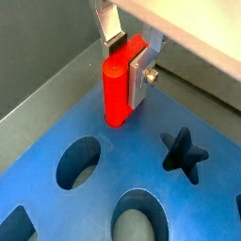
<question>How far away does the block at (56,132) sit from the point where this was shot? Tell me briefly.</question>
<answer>Looking through the camera, the block at (56,132) is about 15.5 cm away.</answer>
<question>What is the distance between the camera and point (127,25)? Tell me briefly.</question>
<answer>From the viewpoint of this photo, point (127,25) is 29.8 cm away.</answer>
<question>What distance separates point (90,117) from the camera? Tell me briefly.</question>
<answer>Point (90,117) is at a depth of 16.4 cm.</answer>
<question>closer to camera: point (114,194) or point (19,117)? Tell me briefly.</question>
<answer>Of point (114,194) and point (19,117), the camera is closer to point (114,194).</answer>
